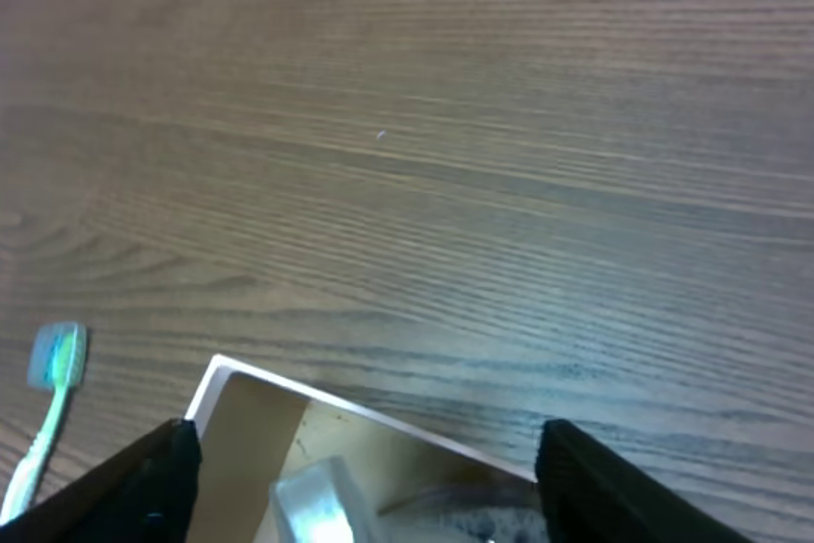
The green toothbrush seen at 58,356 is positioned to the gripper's left.
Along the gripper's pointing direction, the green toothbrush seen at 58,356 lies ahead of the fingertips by 6.2 in.
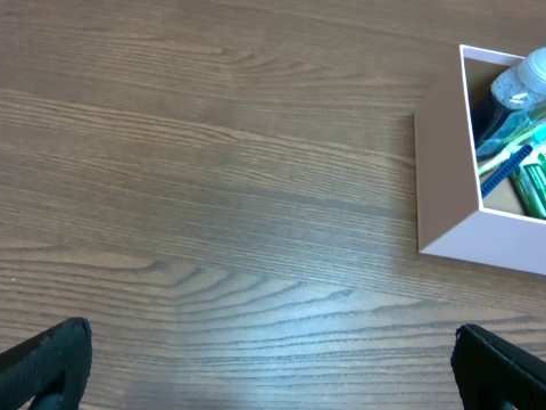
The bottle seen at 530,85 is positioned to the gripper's right.
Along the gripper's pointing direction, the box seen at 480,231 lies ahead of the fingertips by 7.8 in.
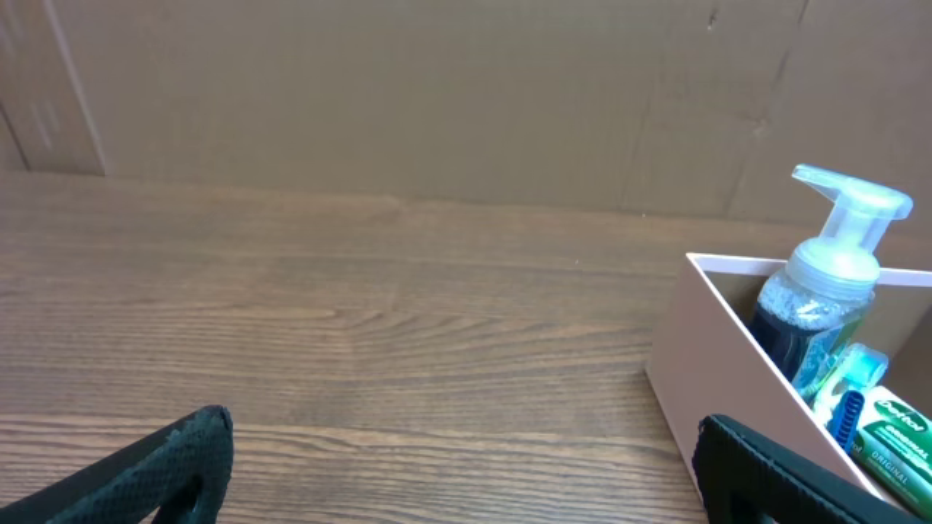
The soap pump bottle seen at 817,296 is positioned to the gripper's right.
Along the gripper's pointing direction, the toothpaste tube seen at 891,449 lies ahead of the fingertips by 5.2 in.
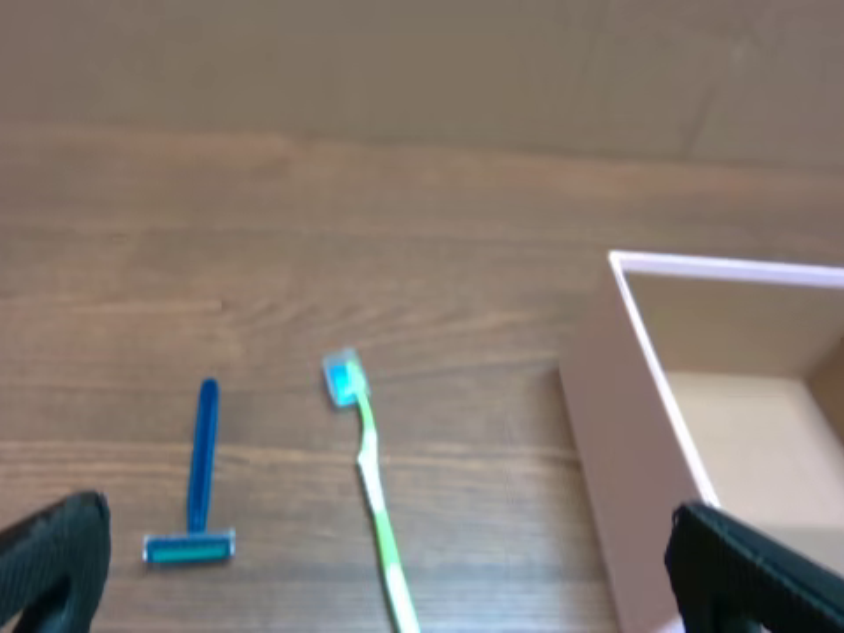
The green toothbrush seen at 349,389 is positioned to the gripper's left.
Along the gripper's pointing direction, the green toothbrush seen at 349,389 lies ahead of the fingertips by 9.2 in.
